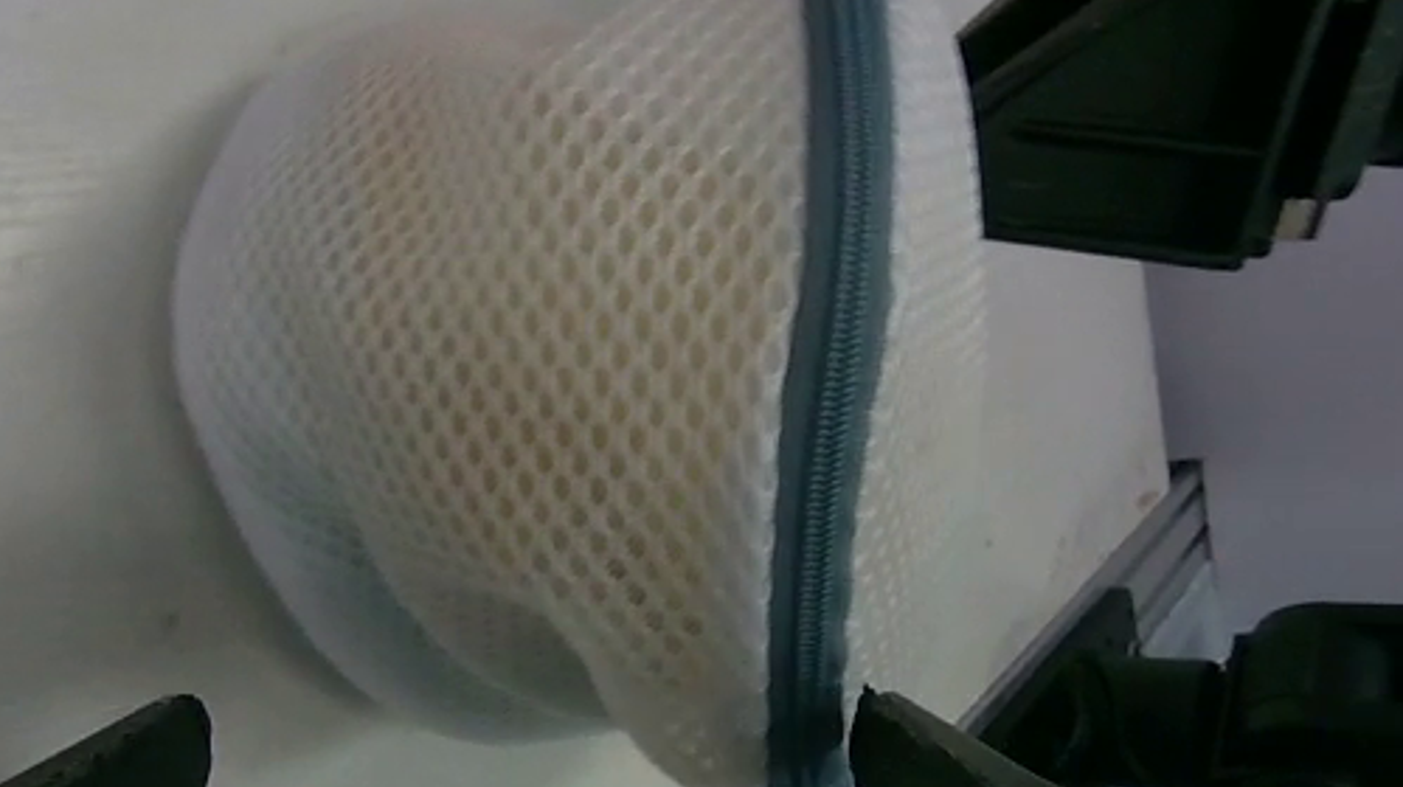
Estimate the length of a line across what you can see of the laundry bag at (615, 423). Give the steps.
Real span ≈ 12.9 cm
Opposite edges: (236, 520), (986, 330)
Apparent span = √((986 - 236)² + (520 - 330)²) = 774 px
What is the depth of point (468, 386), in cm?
15.0
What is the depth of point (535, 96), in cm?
14.6
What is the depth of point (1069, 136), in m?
0.229
